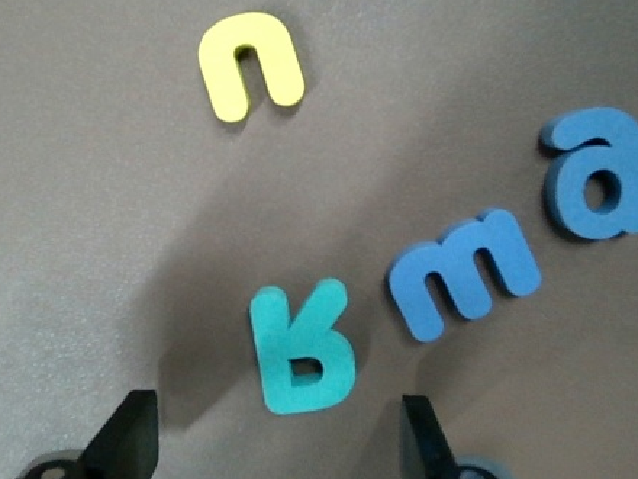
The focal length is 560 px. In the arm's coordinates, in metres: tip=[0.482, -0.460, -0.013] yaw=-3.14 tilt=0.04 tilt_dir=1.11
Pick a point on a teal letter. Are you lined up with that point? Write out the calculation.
Teal letter: at (287, 346)
Spot straight below the gripper: (278, 433)
Offset right in the image: about 0.004 m
Offset up in the image: about 0.031 m
Image right, in the arm's axes = (cos(yaw), sin(yaw)) = (cos(-3.14), sin(-3.14)) = (-1.000, -0.002)
Image up, in the arm's axes = (-sin(yaw), cos(yaw)) = (0.002, -1.000)
Move = offset right * image right + offset up * image up = 0.004 * (-1.000, -0.002) + 0.031 * (0.002, -1.000) = (-0.004, -0.031) m
Goal = tip + move = (0.482, -0.460) + (-0.004, -0.031) = (0.478, -0.491) m
Distance to move = sqrt((-0.004)^2 + (-0.031)^2) = 0.031 m
Lined up (within 0.02 m)? 0.031 >= 0.02, so no
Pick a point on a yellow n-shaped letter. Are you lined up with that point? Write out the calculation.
Yellow n-shaped letter: at (261, 32)
Spot straight below the gripper: (278, 433)
Offset right in the image: about -0.001 m
Offset up in the image: about 0.111 m
Image right, in the arm's axes = (cos(yaw), sin(yaw)) = (cos(-3.14), sin(-3.14)) = (-1.000, -0.002)
Image up, in the arm's axes = (-sin(yaw), cos(yaw)) = (0.002, -1.000)
Move = offset right * image right + offset up * image up = -0.001 * (-1.000, -0.002) + 0.111 * (0.002, -1.000) = (0.001, -0.111) m
Goal = tip + move = (0.482, -0.460) + (0.001, -0.111) = (0.483, -0.571) m
Distance to move = sqrt(0.001^2 + (-0.111)^2) = 0.111 m
Lined up (within 0.02 m)? 0.111 >= 0.02, so no
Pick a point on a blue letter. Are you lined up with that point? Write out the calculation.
Blue letter: at (493, 232)
Spot straight below the gripper: (278, 433)
Offset right in the image: about 0.057 m
Offset up in the image: about 0.061 m
Image right, in the arm's axes = (cos(yaw), sin(yaw)) = (cos(-3.14), sin(-3.14)) = (-1.000, -0.002)
Image up, in the arm's axes = (-sin(yaw), cos(yaw)) = (0.002, -1.000)
Move = offset right * image right + offset up * image up = 0.057 * (-1.000, -0.002) + 0.061 * (0.002, -1.000) = (-0.057, -0.061) m
Goal = tip + move = (0.482, -0.460) + (-0.057, -0.061) = (0.425, -0.521) m
Distance to move = sqrt((-0.057)^2 + (-0.061)^2) = 0.083 m
Lined up (within 0.02 m)? 0.083 >= 0.02, so no
